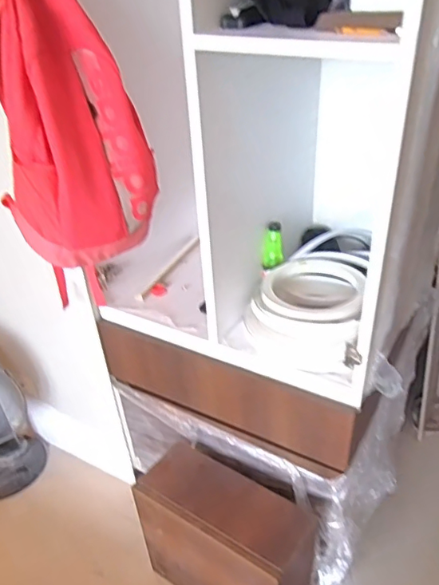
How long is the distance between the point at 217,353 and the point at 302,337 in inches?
8.21

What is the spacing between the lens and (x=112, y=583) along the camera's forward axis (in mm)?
1471

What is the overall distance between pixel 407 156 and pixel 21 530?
1712mm

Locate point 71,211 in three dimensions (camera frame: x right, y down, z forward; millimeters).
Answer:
(-274, -146, 991)

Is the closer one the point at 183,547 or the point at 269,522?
the point at 269,522

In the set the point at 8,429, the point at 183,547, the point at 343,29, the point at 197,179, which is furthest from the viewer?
the point at 8,429

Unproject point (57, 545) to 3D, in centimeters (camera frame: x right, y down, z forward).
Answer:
(-54.3, 85.1, 166.7)

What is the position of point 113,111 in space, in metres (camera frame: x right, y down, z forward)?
(-0.195, -0.333, 1.010)

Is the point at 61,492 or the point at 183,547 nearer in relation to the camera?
the point at 183,547

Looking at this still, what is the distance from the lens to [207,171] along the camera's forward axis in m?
0.990

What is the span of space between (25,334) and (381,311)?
3.763 ft

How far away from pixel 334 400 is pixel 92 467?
1.105 metres

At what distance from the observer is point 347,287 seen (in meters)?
1.218

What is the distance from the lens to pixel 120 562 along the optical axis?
4.978 ft

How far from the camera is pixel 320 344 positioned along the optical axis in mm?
1102

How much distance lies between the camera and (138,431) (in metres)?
1.568

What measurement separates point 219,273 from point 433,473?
108.4 cm

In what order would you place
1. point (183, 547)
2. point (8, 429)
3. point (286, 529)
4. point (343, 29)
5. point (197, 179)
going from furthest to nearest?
point (8, 429)
point (183, 547)
point (286, 529)
point (197, 179)
point (343, 29)

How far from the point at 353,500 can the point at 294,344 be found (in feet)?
1.403

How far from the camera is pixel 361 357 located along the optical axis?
989mm

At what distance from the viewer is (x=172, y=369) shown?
4.287ft

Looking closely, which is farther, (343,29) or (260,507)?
(260,507)

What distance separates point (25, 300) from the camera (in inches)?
61.86
